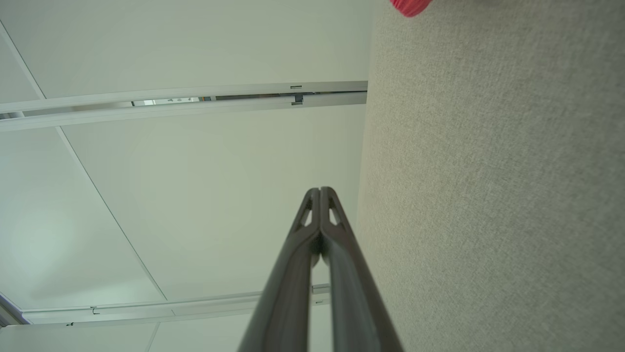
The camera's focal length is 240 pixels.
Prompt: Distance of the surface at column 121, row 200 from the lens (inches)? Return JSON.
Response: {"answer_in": 36.5}

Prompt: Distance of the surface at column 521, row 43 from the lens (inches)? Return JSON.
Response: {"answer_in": 5.1}

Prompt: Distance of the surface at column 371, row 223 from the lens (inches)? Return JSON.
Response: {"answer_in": 16.5}

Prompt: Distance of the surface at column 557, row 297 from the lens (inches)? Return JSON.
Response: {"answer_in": 4.9}

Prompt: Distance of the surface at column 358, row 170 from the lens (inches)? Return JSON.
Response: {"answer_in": 36.7}

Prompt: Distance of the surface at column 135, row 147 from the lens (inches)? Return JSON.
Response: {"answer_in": 32.2}

